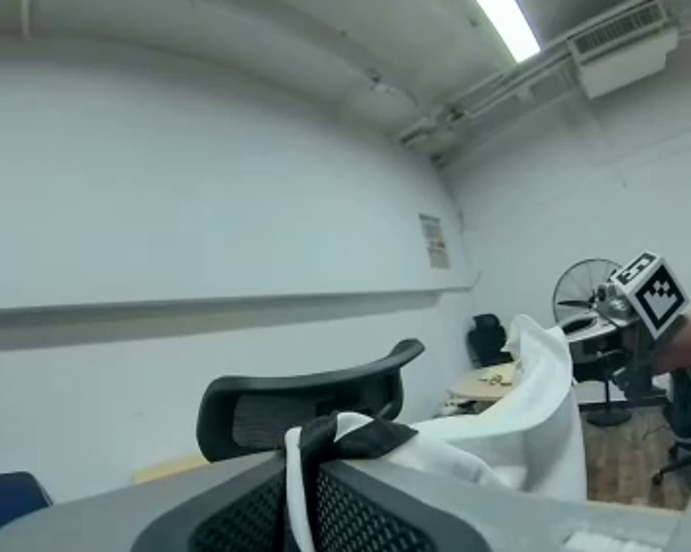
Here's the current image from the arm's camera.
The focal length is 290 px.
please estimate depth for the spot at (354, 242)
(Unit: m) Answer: 2.154 meters
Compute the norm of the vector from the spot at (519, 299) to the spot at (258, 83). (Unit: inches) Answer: 125.8 inches
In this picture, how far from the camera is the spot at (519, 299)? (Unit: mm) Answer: 3051 millimeters
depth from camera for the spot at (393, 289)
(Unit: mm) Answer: 2355 millimeters
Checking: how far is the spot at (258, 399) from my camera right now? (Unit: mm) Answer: 338 millimeters
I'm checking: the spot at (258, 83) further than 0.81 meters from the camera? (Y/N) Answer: Y
